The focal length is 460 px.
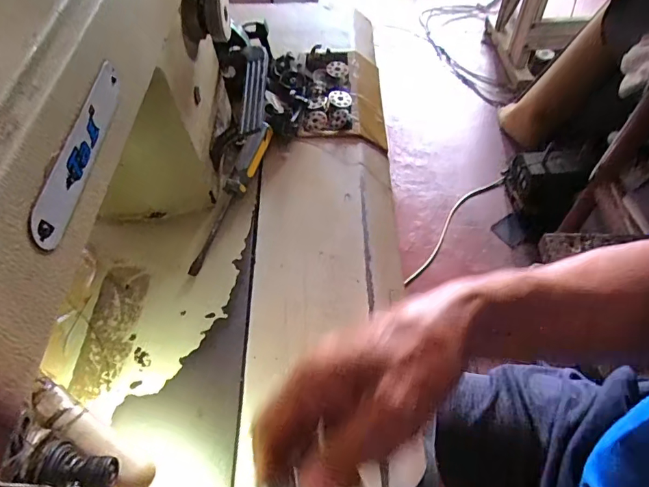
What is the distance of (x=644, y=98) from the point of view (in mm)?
867

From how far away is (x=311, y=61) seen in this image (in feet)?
1.74

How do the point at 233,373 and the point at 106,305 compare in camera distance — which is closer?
the point at 233,373

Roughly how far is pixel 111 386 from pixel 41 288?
17.5cm

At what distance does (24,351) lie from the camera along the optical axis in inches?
6.46

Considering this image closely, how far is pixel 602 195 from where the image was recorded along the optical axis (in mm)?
971

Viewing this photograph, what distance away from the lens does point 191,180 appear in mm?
391

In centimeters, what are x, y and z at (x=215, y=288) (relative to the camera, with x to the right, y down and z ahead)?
(-8.7, 3.6, 36.8)

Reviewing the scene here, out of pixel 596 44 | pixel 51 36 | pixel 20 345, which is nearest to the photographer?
pixel 20 345

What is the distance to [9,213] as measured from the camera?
0.16 m

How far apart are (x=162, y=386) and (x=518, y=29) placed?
6.292 ft

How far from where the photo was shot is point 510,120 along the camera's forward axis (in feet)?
5.06

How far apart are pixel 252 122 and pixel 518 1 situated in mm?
1772

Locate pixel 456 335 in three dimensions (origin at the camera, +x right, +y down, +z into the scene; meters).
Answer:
(0.067, 0.047, 0.236)

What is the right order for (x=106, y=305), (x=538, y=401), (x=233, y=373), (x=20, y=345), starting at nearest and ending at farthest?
(x=20, y=345), (x=233, y=373), (x=106, y=305), (x=538, y=401)

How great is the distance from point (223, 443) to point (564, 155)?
123.3 centimetres

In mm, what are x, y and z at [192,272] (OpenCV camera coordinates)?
(-106, 23, 372)

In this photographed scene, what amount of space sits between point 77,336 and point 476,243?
4.012 ft

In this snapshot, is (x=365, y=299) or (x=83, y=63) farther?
(x=365, y=299)

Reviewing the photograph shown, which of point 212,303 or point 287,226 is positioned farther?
point 287,226

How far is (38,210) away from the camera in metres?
0.17

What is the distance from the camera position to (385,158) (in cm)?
46.8

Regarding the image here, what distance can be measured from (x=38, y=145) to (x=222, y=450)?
21.5 cm
